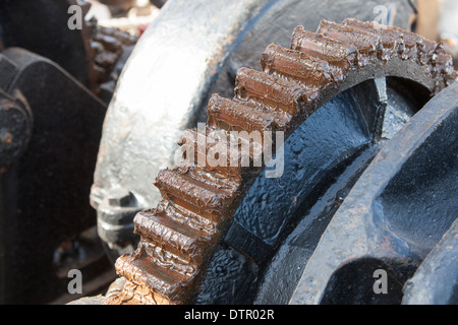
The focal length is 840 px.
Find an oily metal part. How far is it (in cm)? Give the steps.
Location: (261, 111)
Edge pixels: (108, 303), (398, 28)
Size in pixels = sqrt((398 - 108)^2 + (303 - 28)^2) = 400 px
Real size ≈ 50.0 cm
Depth = focal length * real size / size in pixels = 840 * 50.0 / 400 = 105.0 cm
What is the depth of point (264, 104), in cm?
106.3
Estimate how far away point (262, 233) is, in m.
1.08
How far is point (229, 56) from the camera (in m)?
1.32
